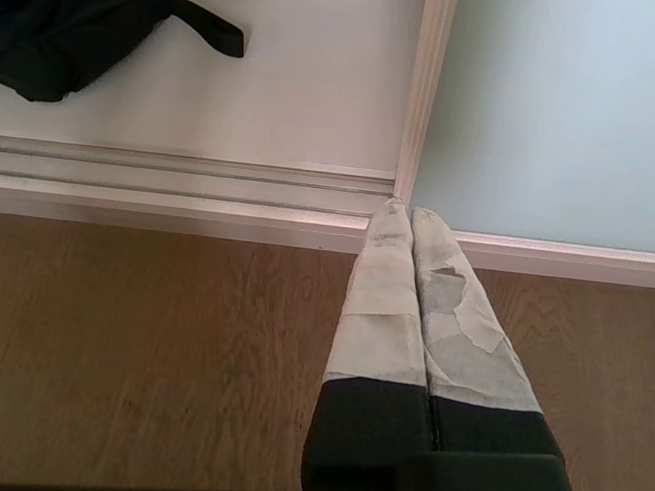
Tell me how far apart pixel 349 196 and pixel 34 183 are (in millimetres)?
470

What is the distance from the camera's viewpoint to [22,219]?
0.799 m

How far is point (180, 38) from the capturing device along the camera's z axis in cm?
85.4

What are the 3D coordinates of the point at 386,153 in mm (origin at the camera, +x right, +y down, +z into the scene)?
(93, -146, 756)

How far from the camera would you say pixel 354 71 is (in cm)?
82.2

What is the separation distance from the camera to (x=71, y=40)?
75.5cm

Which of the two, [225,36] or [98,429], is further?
[225,36]

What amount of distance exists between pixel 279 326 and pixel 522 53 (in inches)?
19.49

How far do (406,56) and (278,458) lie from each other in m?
0.671

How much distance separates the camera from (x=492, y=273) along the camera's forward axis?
0.759 metres

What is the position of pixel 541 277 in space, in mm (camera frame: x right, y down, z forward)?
(347, 51, 761)

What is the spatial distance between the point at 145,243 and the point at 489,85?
579 millimetres

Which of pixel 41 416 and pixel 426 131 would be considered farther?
pixel 41 416

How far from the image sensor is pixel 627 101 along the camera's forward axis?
16.48 inches

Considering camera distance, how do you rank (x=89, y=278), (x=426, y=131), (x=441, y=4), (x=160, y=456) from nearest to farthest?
(x=441, y=4), (x=426, y=131), (x=160, y=456), (x=89, y=278)

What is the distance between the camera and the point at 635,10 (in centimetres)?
34.0

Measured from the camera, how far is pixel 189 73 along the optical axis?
0.824 meters

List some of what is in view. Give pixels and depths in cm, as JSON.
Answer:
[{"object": "black bag", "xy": [43, 25], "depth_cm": 76.5}]
